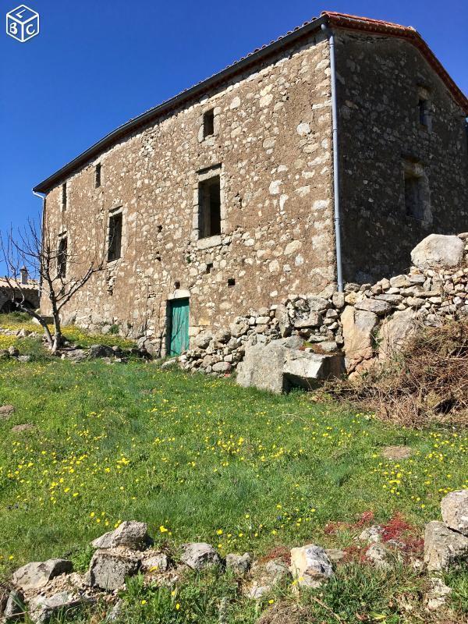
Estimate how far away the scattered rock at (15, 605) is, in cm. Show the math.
Edges: (14, 590), (14, 621)
Physical size: about 18.4 cm
Apparent size = 621 - 590 = 31 px
Focal length: about 490 px
Distance = focal length * physical size / apparent size = 490 * 18.4 / 31 = 290.8 cm
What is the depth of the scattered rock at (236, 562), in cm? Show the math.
Edges: (225, 563), (251, 563)
Physical size: about 17.8 cm
Apparent size = 251 - 225 = 26 px
Distance = focal length * physical size / apparent size = 490 * 17.8 / 26 = 335.5 cm
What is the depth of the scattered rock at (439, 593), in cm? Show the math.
Edges: (441, 576), (433, 611)
Physical size: about 20.5 cm
Apparent size = sqrt((441 - 433)^2 + (611 - 576)^2) = 36 px
Distance = focal length * physical size / apparent size = 490 * 20.5 / 36 = 279.0 cm
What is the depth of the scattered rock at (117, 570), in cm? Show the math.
Edges: (88, 570), (138, 570)
Physical size: about 31.6 cm
Apparent size = 138 - 88 = 50 px
Distance = focal length * physical size / apparent size = 490 * 31.6 / 50 = 309.7 cm
